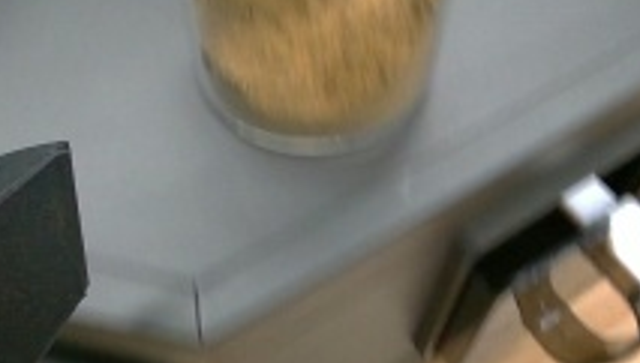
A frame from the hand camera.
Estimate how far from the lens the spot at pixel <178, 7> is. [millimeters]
244
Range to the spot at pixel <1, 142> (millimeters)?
216
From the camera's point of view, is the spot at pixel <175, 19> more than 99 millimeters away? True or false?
True.
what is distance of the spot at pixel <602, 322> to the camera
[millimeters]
265
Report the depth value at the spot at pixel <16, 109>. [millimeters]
222
